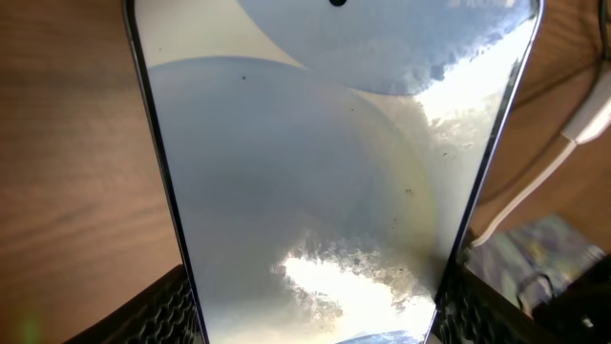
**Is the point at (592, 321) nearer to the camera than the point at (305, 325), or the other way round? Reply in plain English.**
the point at (305, 325)

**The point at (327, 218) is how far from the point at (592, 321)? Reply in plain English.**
It comes to 31.4 cm.

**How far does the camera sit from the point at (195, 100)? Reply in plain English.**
Approximately 6.6 cm.

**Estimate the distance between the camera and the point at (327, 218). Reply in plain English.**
Maybe 7.9 cm.

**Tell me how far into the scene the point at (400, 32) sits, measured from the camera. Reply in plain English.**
6.1 cm, roughly.

